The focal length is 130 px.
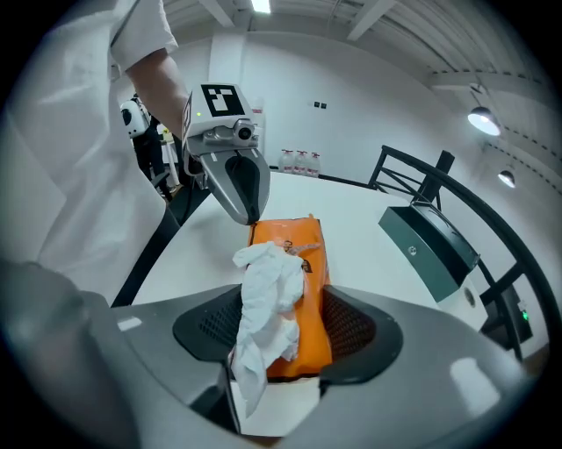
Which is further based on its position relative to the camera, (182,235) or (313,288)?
(182,235)

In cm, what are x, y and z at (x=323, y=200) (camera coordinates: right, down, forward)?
(11.8, -6.3, 36.9)

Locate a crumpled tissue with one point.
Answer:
(262,298)

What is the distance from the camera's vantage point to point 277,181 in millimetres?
432

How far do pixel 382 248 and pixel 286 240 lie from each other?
25.1 cm

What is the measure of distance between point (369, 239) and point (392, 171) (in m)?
1.511

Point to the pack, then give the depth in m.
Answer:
(310, 249), 0.106 m

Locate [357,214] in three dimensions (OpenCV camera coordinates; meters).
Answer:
(0.207, -0.022, 0.335)

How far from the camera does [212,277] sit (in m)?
0.166

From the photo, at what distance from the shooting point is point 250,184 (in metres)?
0.171

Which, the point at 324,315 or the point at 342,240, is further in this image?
the point at 342,240

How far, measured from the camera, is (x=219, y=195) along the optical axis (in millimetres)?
145

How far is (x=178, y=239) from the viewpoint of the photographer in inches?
8.11

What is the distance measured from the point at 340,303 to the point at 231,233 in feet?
0.697

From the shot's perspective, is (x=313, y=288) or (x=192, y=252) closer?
(x=313, y=288)

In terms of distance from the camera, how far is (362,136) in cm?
202.5

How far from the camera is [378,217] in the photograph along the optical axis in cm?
33.8

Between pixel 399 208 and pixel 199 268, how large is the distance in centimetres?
46.3

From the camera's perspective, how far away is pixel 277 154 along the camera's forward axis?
95.42 inches
